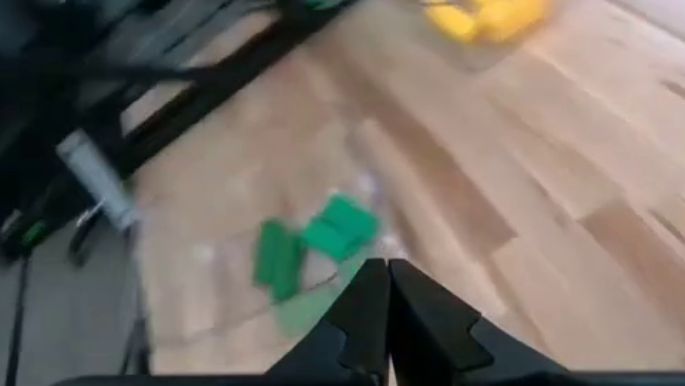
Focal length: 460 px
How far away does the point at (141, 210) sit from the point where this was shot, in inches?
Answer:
27.2 inches
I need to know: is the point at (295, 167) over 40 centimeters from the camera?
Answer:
yep
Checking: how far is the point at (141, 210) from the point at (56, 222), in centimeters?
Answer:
20.5 centimeters
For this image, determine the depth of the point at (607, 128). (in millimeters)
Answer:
405 millimeters
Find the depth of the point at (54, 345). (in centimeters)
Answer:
185.0 centimeters
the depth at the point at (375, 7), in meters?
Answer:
0.664 meters
